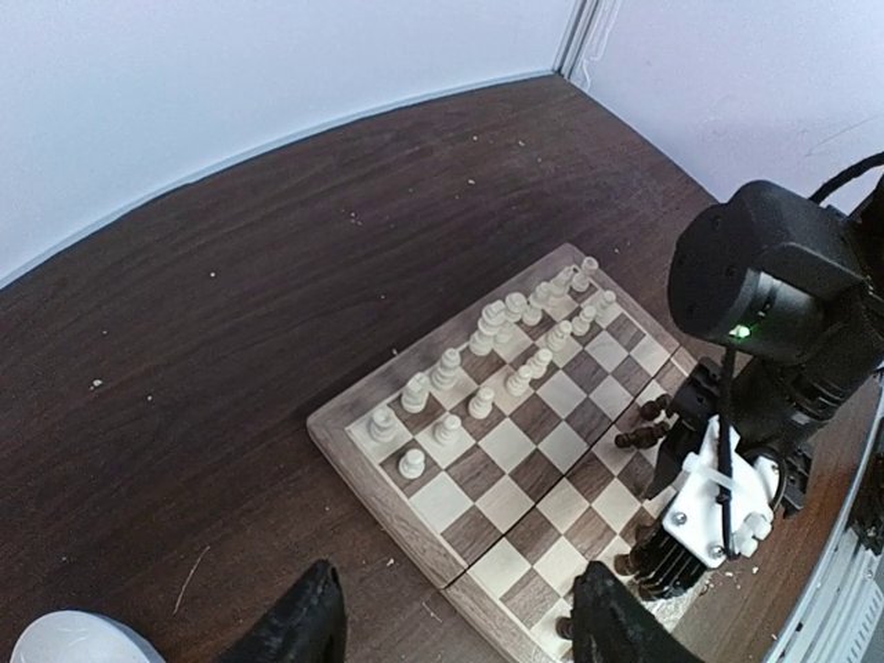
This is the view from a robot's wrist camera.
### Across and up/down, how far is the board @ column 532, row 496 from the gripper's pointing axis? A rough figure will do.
5 centimetres right / 13 centimetres down

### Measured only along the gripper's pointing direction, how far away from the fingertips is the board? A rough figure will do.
17 centimetres

